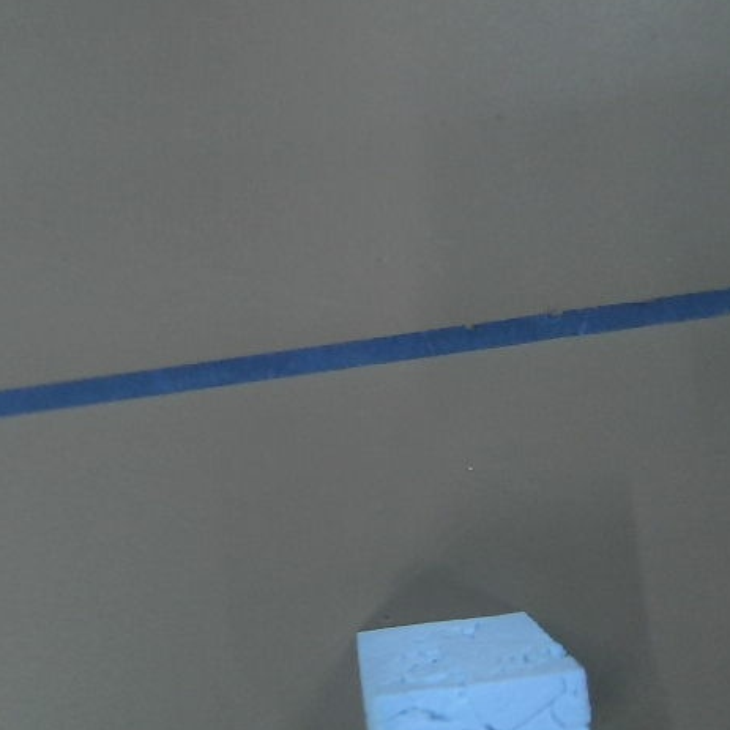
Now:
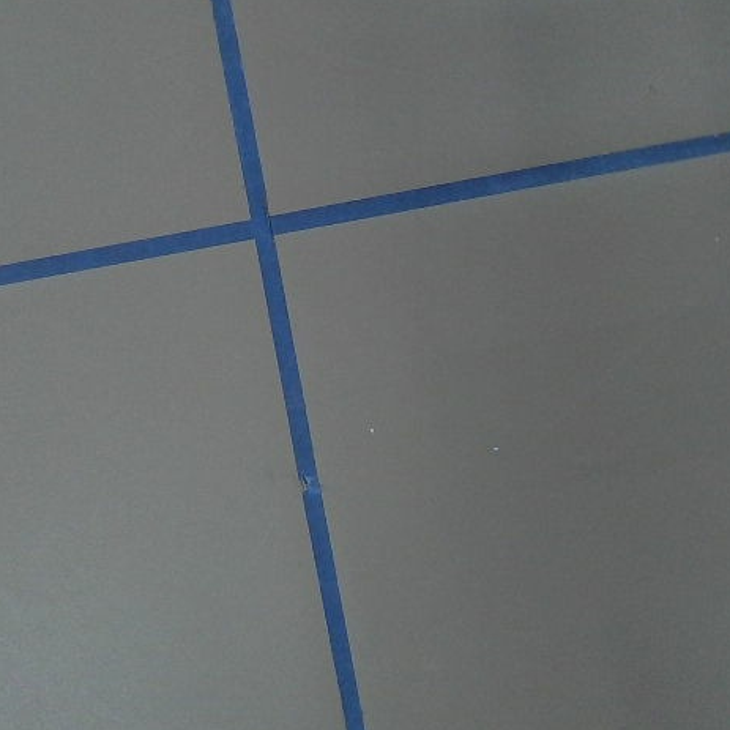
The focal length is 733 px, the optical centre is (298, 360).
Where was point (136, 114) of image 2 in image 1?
out of view
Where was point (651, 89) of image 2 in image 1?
[379, 262]
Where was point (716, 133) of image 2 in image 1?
[469, 324]
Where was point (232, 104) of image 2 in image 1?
out of view
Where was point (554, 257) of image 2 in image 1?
[242, 485]
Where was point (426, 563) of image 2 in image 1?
out of view
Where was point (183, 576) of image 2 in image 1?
out of view
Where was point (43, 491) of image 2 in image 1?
out of view
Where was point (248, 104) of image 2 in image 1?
out of view
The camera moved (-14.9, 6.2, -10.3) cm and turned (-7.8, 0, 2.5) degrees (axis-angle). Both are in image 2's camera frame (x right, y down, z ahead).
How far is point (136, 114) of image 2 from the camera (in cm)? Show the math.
Match in image 1: out of view, so can't triangulate
Estimated depth ~ 36.7 cm
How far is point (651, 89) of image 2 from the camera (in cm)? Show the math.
Match in image 1: (379, 262)
Lens distortion: small
With the camera's turn undone = (379, 262) rotated by (7.8, 0, -2.5) degrees = (375, 154)
Shift in x = 375 - 651 = -276 px
Pixels from centre = 375 - 298 = 77 px
Depth = (focal length * move right - pixels from centre * move ahead) / shift = (733 * (-14.9) - 77 * (-10.3)) / (-276) = (-10921.7 - (-793.1)) / (-276) = -10128.6 / (-276) = 36.7 cm
